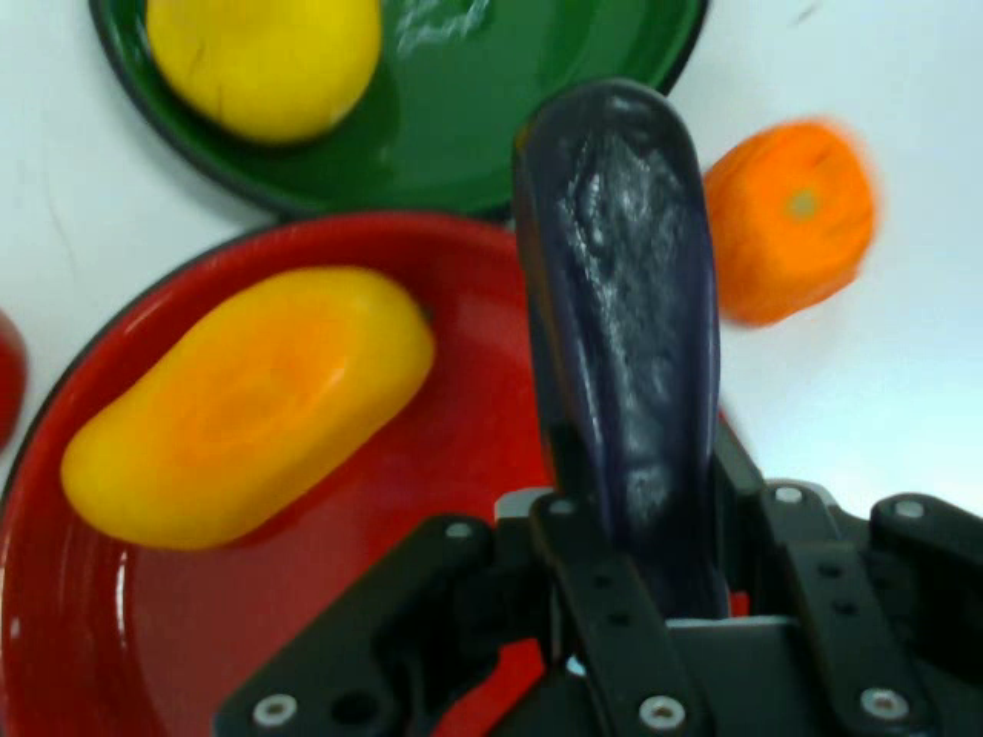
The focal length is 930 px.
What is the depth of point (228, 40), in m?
0.273
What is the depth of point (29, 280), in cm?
32.1
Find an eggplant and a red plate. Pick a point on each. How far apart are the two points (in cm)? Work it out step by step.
Eggplant: at (612, 231), depth ≈ 16.8 cm
Red plate: at (128, 641), depth ≈ 30.0 cm
Gap in the image plane ≈ 17.8 cm
Depth gap = 30.0 - 16.8 = 13.2 cm
Straight-line distance = √(gap in the image plane² + depth gap²) = √(17.8² + 13.2²) = 22.2 cm
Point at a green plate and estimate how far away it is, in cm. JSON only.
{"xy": [469, 65], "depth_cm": 33.3}
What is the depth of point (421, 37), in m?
0.334
